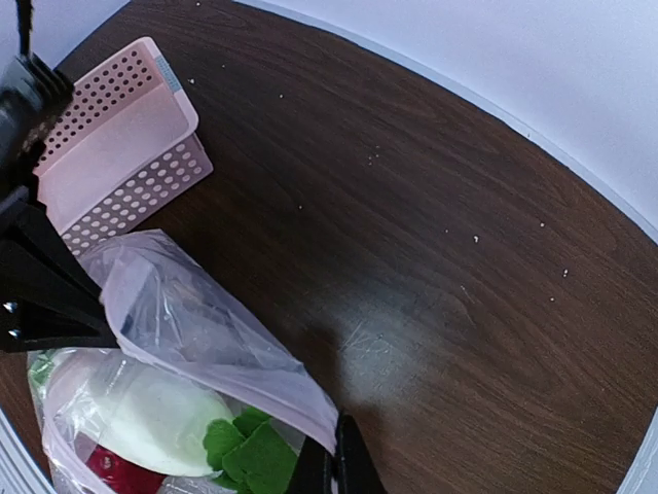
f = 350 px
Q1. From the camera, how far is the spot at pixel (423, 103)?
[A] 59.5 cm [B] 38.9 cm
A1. [B]

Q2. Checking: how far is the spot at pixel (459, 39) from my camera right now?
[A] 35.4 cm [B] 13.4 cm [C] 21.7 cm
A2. [A]

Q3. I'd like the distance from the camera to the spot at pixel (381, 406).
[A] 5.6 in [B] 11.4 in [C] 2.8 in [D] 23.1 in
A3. [B]

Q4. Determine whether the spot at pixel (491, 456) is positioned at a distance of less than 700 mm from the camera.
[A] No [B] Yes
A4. [B]

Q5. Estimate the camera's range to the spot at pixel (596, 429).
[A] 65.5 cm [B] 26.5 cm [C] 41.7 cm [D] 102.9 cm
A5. [B]

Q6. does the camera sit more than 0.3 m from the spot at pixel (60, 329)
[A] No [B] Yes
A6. [A]

